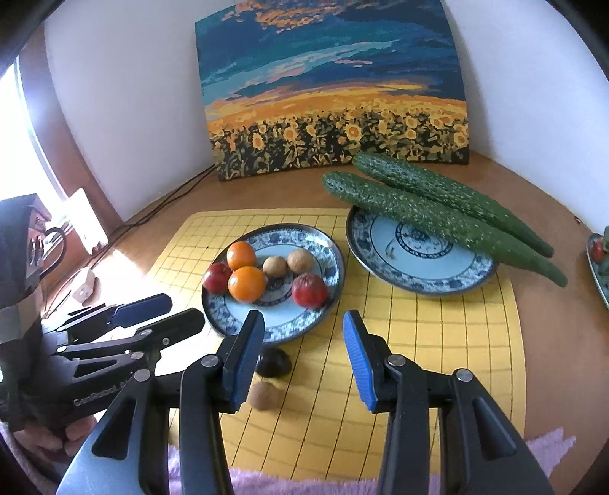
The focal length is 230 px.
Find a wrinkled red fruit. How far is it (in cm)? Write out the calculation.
Position in the image: (309, 291)
Edges: (291, 291), (327, 291)
Size in the image = 327 - 291 = 36 px
Physical size ~ 2.9 cm
Depth = focal length * physical size / size in the image = 230 * 2.9 / 36 = 18.5 cm
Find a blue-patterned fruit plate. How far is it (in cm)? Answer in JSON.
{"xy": [415, 262], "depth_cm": 21.1}
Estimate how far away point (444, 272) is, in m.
0.195
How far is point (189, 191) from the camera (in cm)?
45.6
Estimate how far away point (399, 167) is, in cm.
24.0
